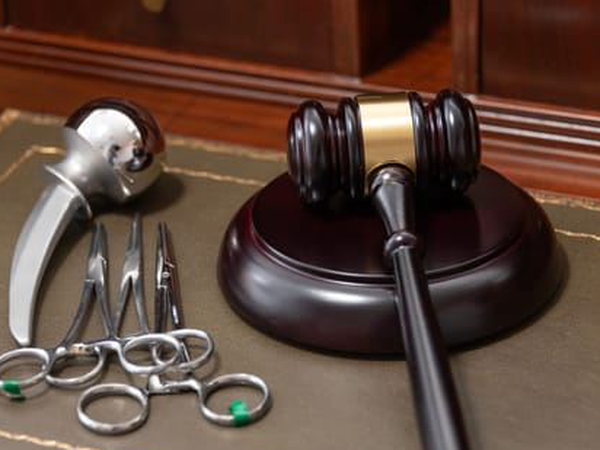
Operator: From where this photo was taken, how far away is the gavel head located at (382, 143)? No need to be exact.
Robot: Its depth is about 95 cm.
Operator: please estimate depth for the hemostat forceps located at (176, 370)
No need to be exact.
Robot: Roughly 92 cm from the viewpoint.
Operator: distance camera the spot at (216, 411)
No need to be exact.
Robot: Roughly 91 cm from the viewpoint.
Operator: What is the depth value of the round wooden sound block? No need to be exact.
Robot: Roughly 94 cm.
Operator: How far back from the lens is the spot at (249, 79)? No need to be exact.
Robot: That's 117 cm.
